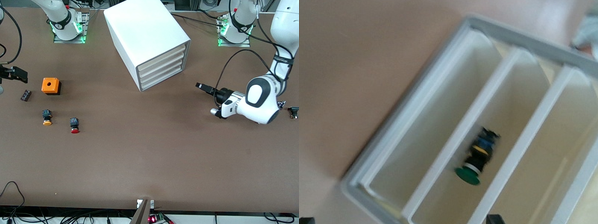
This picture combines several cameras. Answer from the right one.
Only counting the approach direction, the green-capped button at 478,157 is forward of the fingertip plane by 26 cm.
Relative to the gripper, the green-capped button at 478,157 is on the right.
